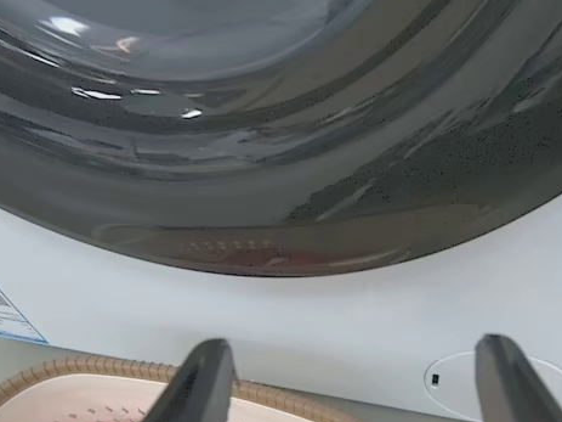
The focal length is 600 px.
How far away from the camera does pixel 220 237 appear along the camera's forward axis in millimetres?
318

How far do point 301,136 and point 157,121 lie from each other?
0.078 meters

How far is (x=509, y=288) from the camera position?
1.051ft

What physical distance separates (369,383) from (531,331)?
155mm

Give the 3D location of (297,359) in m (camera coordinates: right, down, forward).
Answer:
(0.014, 0.117, 0.464)

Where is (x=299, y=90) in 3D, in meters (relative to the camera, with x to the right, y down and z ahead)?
(0.009, -0.051, 0.260)

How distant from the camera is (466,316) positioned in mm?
353

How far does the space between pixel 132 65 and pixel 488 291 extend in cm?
22.2

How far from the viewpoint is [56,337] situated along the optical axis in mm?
575

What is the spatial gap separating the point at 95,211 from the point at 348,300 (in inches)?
6.28

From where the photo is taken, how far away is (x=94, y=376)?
420 mm

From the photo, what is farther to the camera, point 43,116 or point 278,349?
point 278,349

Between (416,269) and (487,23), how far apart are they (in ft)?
0.541

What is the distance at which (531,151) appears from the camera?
0.707ft

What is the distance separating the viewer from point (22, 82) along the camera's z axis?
31.4cm

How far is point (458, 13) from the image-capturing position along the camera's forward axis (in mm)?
203

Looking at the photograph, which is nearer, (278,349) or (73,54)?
(73,54)

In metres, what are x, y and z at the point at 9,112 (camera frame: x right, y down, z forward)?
(-0.135, -0.049, 0.320)

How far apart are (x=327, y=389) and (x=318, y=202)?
26.3 centimetres

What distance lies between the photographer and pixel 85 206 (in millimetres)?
337
